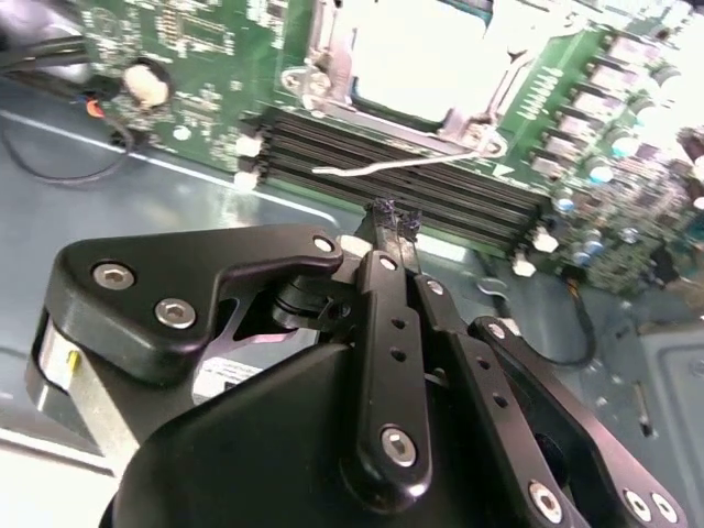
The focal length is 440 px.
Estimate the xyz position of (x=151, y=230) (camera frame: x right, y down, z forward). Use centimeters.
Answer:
(-9.3, -1.5, 20.3)

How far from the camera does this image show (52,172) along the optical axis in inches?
8.26

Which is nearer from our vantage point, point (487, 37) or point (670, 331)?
point (487, 37)

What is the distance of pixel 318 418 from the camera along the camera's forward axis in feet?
0.229

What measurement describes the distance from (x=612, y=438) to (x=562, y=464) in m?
0.012

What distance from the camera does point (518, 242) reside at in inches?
8.74

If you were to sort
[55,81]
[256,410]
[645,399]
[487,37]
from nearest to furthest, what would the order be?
[256,410] → [487,37] → [645,399] → [55,81]

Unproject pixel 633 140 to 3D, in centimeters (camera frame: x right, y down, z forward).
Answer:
(11.2, -4.8, 17.2)

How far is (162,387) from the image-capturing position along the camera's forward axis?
0.229ft

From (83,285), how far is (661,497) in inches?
4.27

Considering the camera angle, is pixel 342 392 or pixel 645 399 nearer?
pixel 342 392

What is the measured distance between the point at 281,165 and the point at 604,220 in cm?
16.1

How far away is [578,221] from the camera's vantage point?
214 mm

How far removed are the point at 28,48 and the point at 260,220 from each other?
0.460 feet

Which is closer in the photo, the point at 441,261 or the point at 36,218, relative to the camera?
the point at 36,218

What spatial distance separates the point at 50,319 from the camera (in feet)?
0.233

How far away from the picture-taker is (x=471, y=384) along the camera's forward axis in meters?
0.084

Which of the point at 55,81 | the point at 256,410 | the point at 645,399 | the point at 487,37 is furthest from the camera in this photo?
the point at 55,81

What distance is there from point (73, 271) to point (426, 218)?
18.4cm

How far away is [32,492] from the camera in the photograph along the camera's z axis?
0.440ft

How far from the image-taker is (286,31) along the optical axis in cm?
17.5

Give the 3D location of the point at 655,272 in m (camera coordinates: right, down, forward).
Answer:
(0.152, 0.005, 0.215)

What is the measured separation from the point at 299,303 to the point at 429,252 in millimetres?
143
